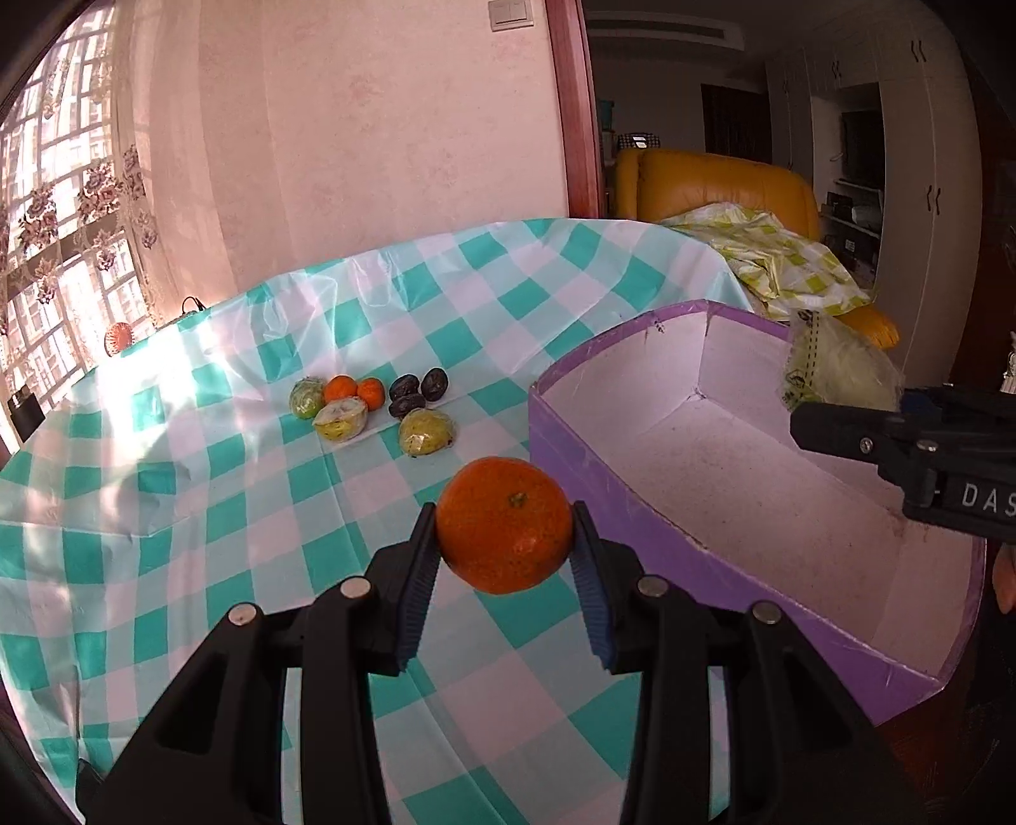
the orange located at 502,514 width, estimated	3.8 centimetres
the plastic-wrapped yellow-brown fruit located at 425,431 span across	5.6 centimetres
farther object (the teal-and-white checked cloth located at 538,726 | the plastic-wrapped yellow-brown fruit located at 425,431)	the plastic-wrapped yellow-brown fruit
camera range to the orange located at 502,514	10.0 centimetres
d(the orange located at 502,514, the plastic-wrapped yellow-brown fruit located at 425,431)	28.4 centimetres
